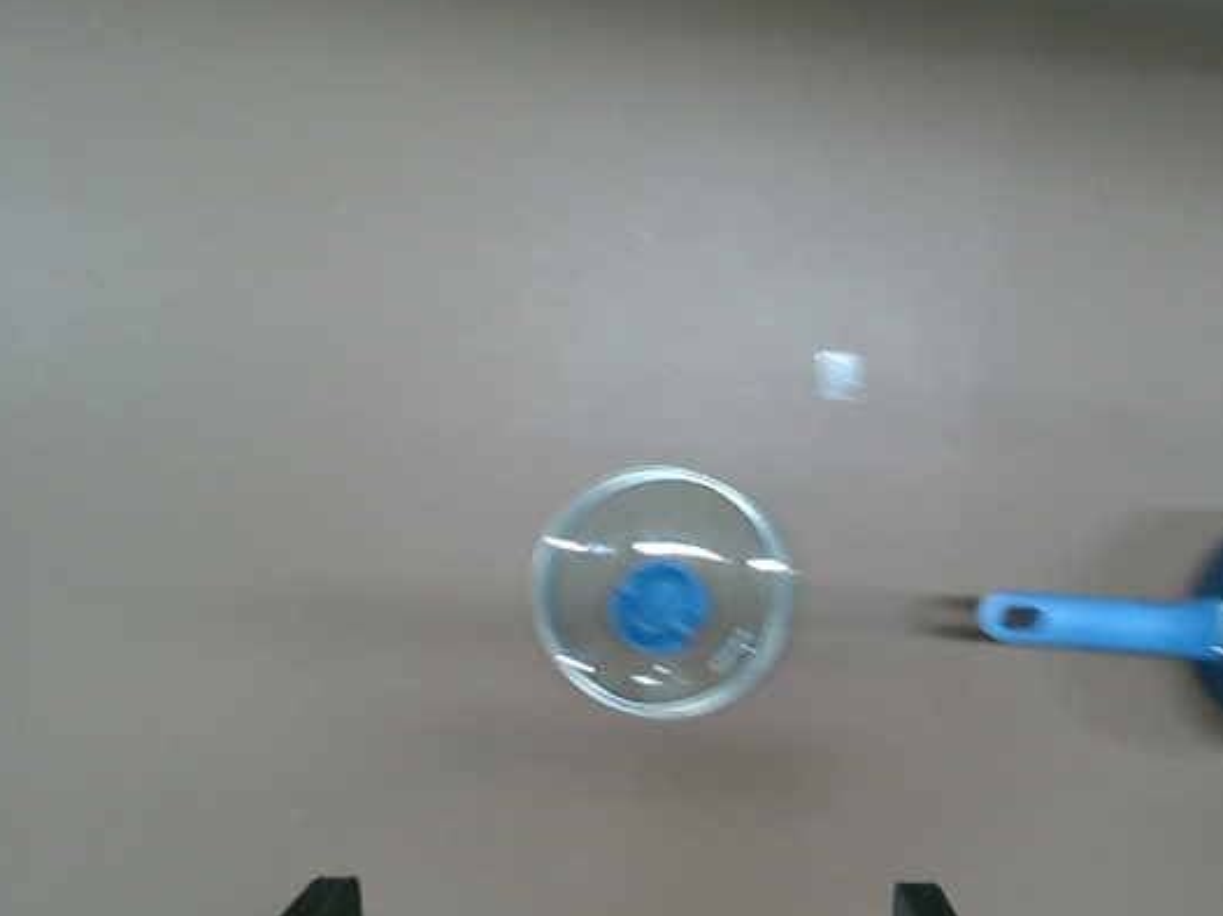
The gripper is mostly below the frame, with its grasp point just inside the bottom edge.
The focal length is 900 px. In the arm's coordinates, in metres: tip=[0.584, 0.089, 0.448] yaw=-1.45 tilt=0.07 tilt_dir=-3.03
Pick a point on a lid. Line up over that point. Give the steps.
Lid: at (668, 596)
Going straight down, the gripper lands at: (674, 547)
Gap right in the image: about -0.003 m
Gap up in the image: about -0.022 m
Image right, in the arm's axes = (cos(yaw), sin(yaw)) = (cos(-1.45), sin(-1.45)) = (0.121, -0.993)
Image up, in the arm's axes = (-sin(yaw), cos(yaw)) = (0.993, 0.121)
Move = gap right * image right + gap up * image up = -0.003 * (0.121, -0.993) + (-0.022) * (0.993, 0.121) = (-0.022, 0.000) m
New position = tip + move = (0.584, 0.089) + (-0.022, 0.000) = (0.562, 0.089) m
Distance to move = sqrt((-0.022)^2 + 0.000^2) = 0.022 m
Already lined up (within 0.02 m)? 0.022 >= 0.02, so no
